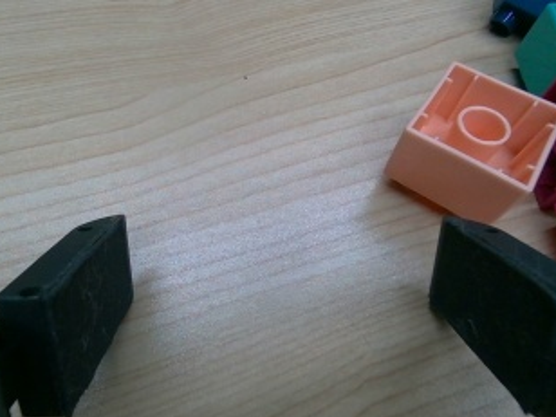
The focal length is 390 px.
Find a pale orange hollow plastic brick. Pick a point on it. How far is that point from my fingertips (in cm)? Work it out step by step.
Where the fingertips would meet: pixel (277, 243), depth ≈ 11.4 cm
Pale orange hollow plastic brick: pixel (475, 141), depth ≈ 9.8 cm
Forward = object depth − fingertip depth = 9.8 − 11.4 = -1.6 cm
Right of the fingertips ≈ 4.9 cm
Down from the fingertips ≈ -2.6 cm
Total distance = √(forward² + right² + down²) = √((-1.6)² + 4.9² + (-2.6)²) = 5.8 cm
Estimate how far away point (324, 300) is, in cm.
10.2
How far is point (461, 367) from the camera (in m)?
0.09
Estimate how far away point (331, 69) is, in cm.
14.3
